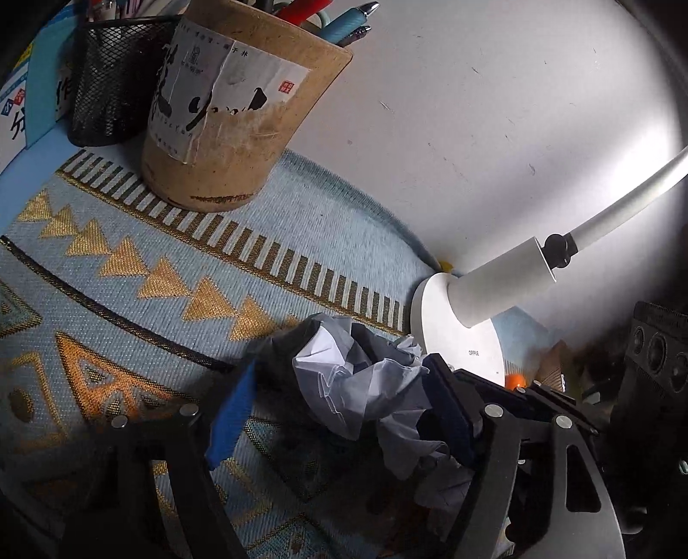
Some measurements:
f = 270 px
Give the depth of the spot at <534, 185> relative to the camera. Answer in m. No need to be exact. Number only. 0.19
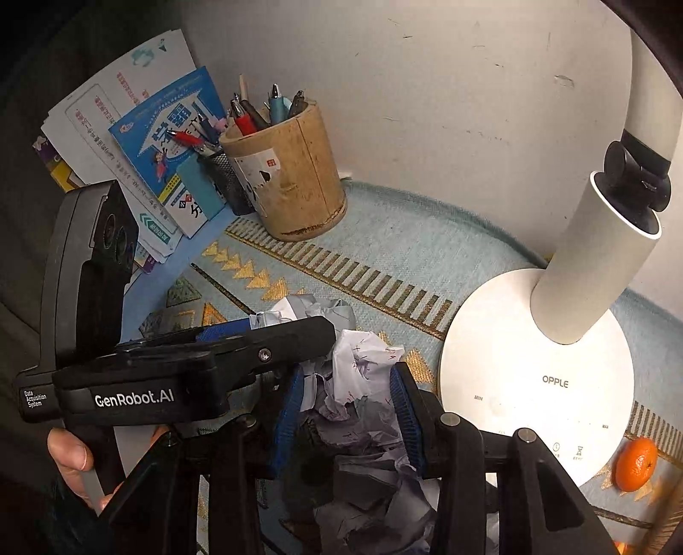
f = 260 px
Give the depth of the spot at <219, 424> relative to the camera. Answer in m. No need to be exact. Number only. 0.16
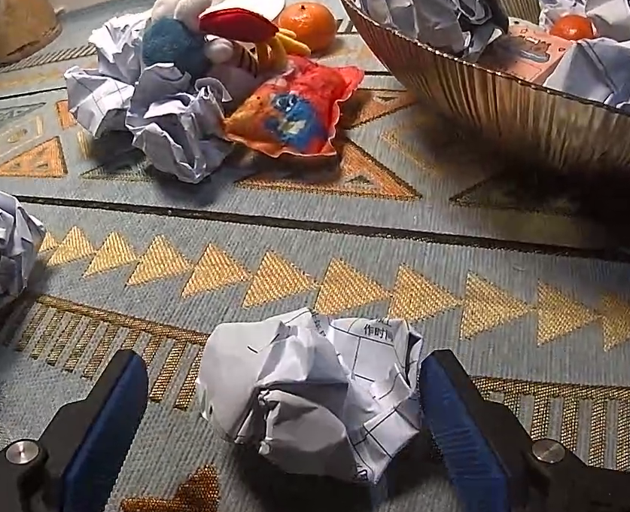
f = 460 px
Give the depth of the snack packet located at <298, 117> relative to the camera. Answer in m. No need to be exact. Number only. 0.21
